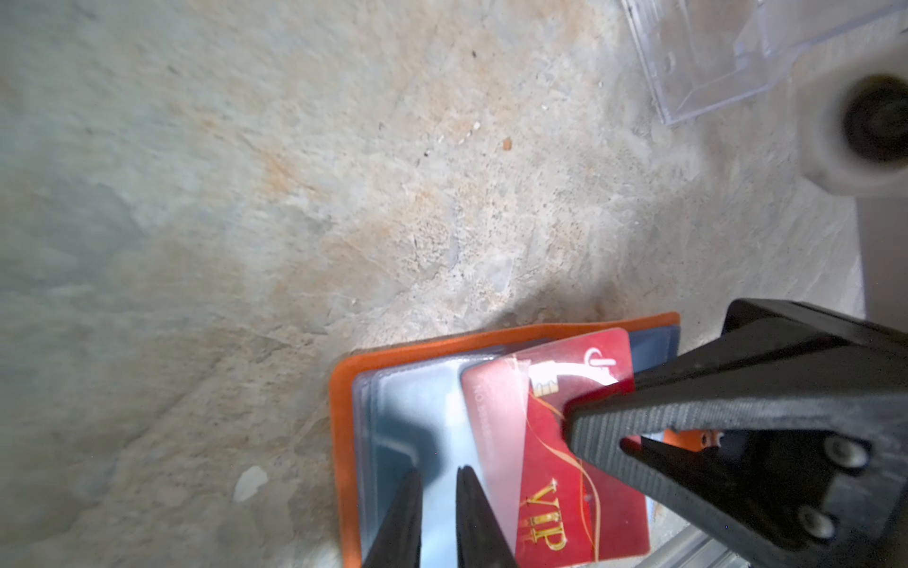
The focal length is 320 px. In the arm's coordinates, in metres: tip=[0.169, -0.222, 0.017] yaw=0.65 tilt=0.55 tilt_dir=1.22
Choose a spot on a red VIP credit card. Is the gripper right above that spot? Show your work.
Red VIP credit card: at (572, 517)
Going straight down, the gripper lands at: (427, 474)
Error right in the picture ~ 0.049 m
Error up in the picture ~ -0.023 m
Picture right, in the arm's axes = (cos(yaw), sin(yaw)) = (cos(0.65), sin(0.65)) = (0.796, 0.605)
Picture up, in the arm's axes = (-sin(yaw), cos(yaw)) = (-0.605, 0.796)
Move = error right * picture right + error up * picture up = 0.049 * (0.796, 0.605) + (-0.023) * (-0.605, 0.796) = (0.053, 0.011) m
Goal = tip + move = (0.169, -0.222) + (0.053, 0.011) = (0.222, -0.211) m
Distance to move = sqrt(0.053**2 + 0.011**2) = 0.054 m
Lined up (within 0.02 m)? 0.054 >= 0.02, so no
